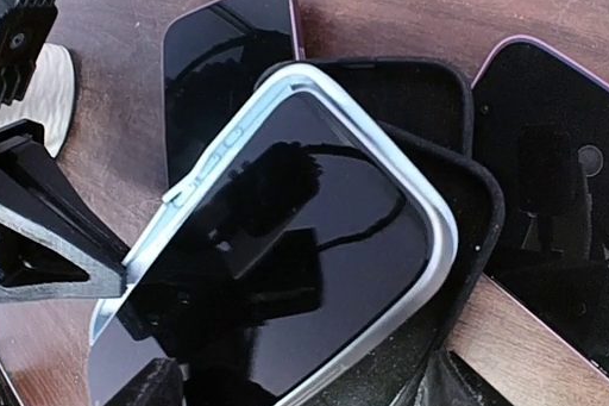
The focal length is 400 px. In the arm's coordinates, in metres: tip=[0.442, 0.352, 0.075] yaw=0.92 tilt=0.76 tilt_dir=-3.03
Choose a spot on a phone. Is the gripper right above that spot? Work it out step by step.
Phone: pixel (303, 238)
Where the gripper would land: (316, 372)
Gap right in the picture: about -0.003 m
Gap up in the picture: about 0.037 m
Picture right, in the arm's axes = (cos(yaw), sin(yaw)) = (cos(0.92), sin(0.92)) = (0.606, 0.796)
Picture up, in the arm's axes = (-sin(yaw), cos(yaw)) = (-0.796, 0.606)
Move = gap right * picture right + gap up * picture up = -0.003 * (0.606, 0.796) + 0.037 * (-0.796, 0.606) = (-0.031, 0.020) m
New position = tip + move = (0.442, 0.352) + (-0.031, 0.020) = (0.411, 0.372) m
Length of the move = sqrt((-0.031)^2 + 0.020^2) = 0.037 m
Lined up (within 0.02 m)? 0.037 >= 0.02, so no
